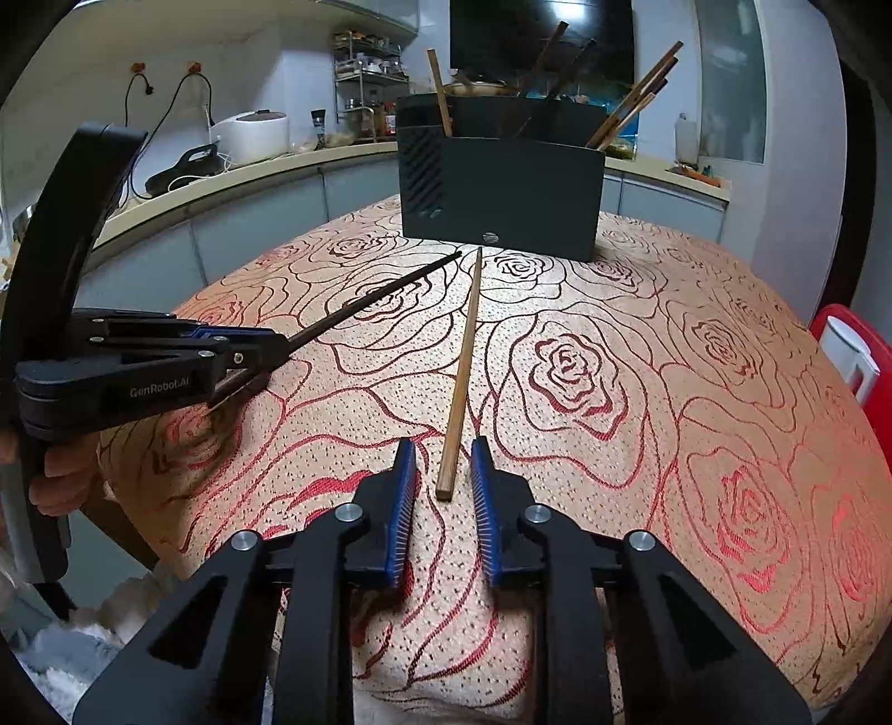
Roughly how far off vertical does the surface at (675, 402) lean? ~90°.
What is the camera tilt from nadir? ~53°.
